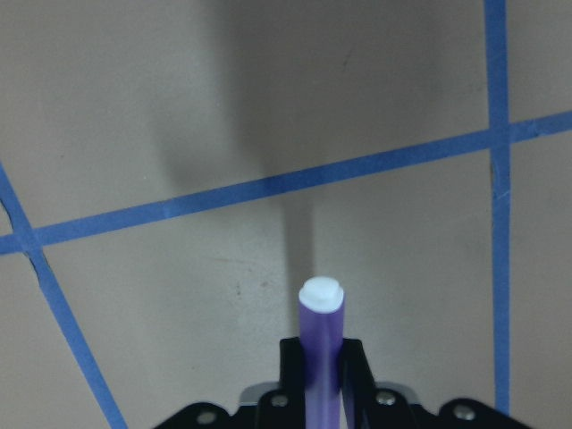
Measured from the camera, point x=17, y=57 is 17.9 centimeters away.
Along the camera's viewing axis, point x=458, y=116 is 20.3 centimeters out.
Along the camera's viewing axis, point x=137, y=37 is 18.0 centimeters out.
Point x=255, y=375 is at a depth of 25.2 centimeters.
